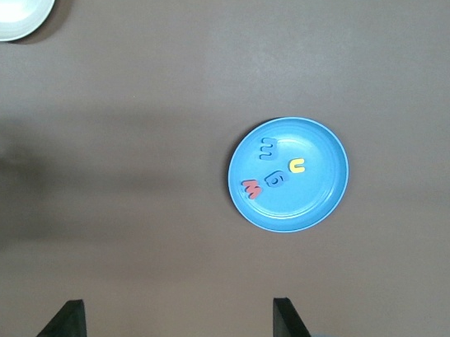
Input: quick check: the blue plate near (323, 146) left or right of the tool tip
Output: I'd say right.
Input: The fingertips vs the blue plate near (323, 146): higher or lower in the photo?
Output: In the photo, the fingertips appear lower than the blue plate near (323, 146).
